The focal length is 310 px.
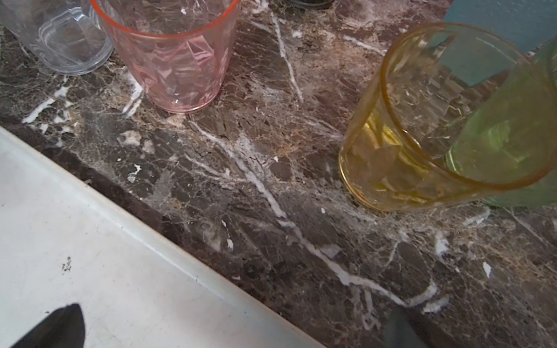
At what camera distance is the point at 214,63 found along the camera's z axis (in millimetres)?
181

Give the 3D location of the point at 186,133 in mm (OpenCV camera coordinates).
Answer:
(-69, -28, 224)

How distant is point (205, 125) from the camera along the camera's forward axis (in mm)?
229

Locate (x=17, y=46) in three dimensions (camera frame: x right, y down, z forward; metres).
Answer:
(-0.212, -0.096, 0.220)

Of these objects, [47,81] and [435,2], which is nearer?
[47,81]

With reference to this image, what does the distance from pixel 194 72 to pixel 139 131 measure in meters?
0.073

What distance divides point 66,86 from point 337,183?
0.215m

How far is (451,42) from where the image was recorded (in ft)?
0.574

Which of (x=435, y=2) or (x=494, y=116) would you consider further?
(x=435, y=2)

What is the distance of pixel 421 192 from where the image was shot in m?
0.166

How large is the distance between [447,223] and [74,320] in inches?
9.06

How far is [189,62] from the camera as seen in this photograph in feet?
0.542

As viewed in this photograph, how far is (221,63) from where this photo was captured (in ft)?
0.621

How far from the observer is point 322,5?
0.281m

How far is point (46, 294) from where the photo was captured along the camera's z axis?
0.572 feet

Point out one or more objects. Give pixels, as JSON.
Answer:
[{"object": "short pink glass", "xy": [171, 25]}, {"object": "short yellow glass", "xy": [443, 122]}]

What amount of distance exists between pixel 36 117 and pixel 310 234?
21.2 cm

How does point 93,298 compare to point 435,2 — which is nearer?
point 93,298
